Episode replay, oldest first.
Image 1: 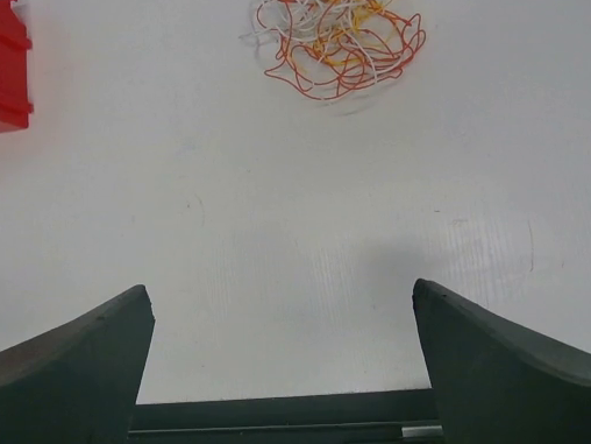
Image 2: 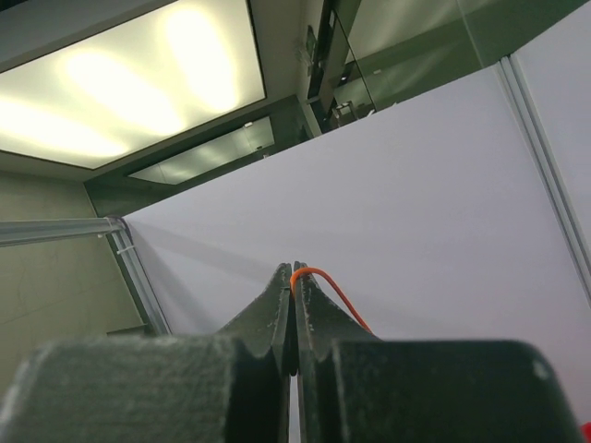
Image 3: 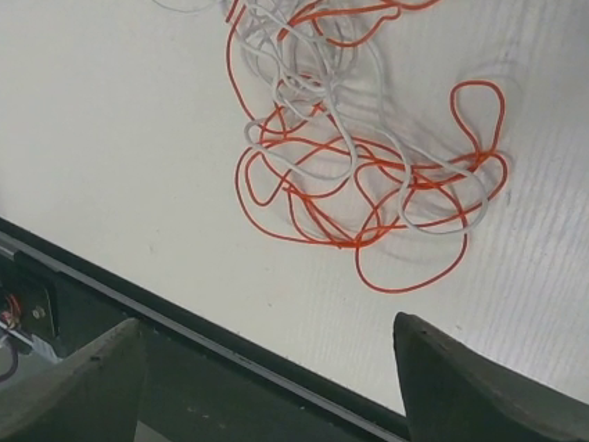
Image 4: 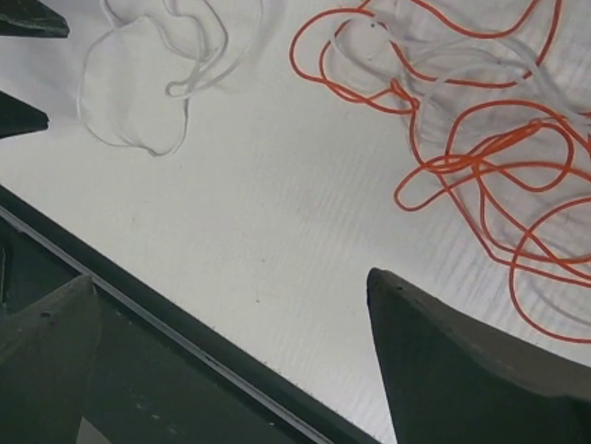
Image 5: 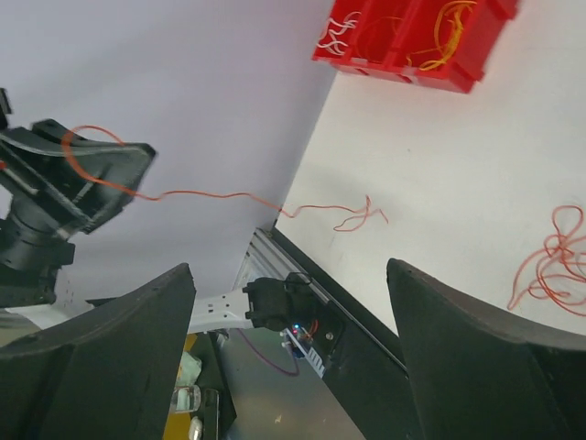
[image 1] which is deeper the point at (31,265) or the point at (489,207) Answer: the point at (31,265)
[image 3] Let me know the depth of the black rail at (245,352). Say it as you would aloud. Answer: four hundred twenty-two millimetres
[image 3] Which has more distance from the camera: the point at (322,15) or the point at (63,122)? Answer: the point at (63,122)
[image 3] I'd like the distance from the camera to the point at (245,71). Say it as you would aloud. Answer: three hundred twenty-nine millimetres
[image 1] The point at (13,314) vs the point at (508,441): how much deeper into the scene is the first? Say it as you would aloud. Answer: five hundred twelve millimetres
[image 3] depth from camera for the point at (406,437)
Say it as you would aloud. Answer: three hundred sixty-three millimetres
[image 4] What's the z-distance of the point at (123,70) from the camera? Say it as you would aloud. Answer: three hundred sixty-one millimetres
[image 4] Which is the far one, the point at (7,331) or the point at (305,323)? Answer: the point at (305,323)
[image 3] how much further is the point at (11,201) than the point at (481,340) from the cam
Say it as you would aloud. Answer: two hundred nineteen millimetres
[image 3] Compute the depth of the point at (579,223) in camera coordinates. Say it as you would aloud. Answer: two hundred sixty-one millimetres
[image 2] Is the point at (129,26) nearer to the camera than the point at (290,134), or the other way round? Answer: the point at (129,26)
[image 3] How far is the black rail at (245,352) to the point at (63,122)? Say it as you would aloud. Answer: two hundred thirty-eight millimetres
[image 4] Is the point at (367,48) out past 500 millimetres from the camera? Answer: no
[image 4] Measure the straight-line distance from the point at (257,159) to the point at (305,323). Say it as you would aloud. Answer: one hundred four millimetres
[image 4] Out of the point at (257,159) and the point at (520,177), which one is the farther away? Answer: the point at (257,159)
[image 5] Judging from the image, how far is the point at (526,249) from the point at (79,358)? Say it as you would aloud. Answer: four hundred eighty-four millimetres
